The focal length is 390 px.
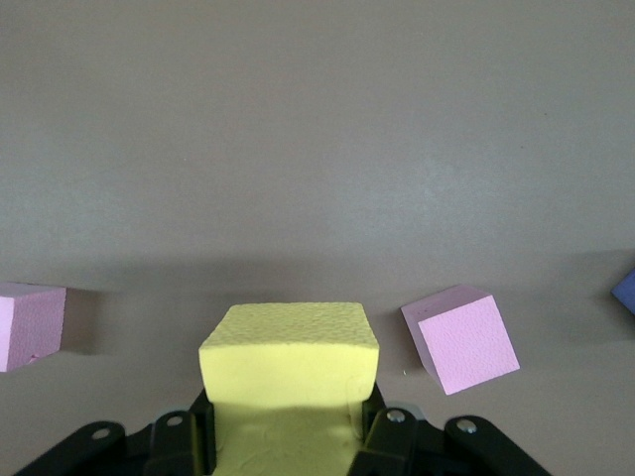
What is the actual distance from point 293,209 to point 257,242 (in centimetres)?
4.4

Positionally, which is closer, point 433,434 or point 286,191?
point 433,434

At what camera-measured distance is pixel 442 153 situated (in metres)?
0.347

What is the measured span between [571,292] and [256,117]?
327 mm

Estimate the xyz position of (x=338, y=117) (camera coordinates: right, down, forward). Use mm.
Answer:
(17, -111, 348)

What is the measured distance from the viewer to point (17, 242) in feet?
1.172

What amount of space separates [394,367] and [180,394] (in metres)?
0.200

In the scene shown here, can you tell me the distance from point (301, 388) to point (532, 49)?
0.370m

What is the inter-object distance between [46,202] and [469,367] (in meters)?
0.397

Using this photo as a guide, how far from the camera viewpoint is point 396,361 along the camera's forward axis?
0.350 m

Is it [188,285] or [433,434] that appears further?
[188,285]

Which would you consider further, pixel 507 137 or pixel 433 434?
pixel 507 137

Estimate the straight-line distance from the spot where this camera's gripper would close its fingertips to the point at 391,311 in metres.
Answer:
0.201

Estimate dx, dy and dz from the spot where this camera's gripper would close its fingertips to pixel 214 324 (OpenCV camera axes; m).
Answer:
(-0.086, 0.019, 0.189)

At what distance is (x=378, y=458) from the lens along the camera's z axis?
0.288 feet

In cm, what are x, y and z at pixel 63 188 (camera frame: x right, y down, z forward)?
(-23.9, -4.7, 35.5)

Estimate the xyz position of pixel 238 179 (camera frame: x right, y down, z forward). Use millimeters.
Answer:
(-74, -55, 351)

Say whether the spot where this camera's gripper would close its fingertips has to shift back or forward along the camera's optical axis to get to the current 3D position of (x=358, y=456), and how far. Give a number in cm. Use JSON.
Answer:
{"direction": "back", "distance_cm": 7.5}

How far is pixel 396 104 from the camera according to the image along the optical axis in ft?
1.139

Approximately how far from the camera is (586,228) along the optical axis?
344 millimetres

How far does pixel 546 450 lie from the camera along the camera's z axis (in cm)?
34.7

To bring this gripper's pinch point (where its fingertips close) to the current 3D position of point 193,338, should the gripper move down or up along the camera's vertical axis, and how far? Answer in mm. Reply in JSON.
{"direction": "down", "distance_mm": 32}

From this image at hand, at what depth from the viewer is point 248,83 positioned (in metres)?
0.350

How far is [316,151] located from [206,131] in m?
0.102

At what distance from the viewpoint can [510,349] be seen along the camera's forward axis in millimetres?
286
